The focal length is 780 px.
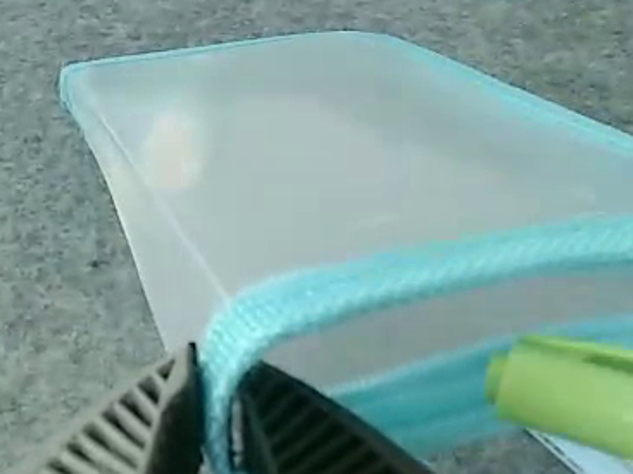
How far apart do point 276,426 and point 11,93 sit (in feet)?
0.895

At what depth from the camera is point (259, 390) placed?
4.76 inches

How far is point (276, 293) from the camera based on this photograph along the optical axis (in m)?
0.127

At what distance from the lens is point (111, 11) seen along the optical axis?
373 mm

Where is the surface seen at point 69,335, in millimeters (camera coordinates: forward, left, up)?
(251, 80, -32)

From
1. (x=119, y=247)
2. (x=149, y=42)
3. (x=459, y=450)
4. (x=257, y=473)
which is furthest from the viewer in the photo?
(x=149, y=42)

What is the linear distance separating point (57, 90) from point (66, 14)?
5.8 cm

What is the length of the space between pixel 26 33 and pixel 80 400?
0.671ft

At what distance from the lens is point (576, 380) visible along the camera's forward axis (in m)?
0.134

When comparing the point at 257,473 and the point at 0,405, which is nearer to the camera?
the point at 257,473

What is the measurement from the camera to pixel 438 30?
1.154ft

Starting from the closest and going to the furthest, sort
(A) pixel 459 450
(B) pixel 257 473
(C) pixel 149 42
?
(B) pixel 257 473 < (A) pixel 459 450 < (C) pixel 149 42

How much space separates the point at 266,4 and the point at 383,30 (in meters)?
0.060

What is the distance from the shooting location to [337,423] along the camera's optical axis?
0.359ft

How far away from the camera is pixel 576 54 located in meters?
0.331

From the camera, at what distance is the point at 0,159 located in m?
0.308

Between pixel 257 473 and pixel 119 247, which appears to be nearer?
pixel 257 473

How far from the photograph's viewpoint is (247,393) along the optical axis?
0.396 ft

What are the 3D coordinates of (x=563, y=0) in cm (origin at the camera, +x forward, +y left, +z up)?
(36.0, -11.2, 10.7)

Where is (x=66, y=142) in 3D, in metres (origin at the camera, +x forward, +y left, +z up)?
(0.313, 0.101, 0.038)

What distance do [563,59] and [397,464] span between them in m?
0.268

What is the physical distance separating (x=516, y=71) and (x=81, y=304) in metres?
0.198

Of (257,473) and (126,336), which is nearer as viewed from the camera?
(257,473)
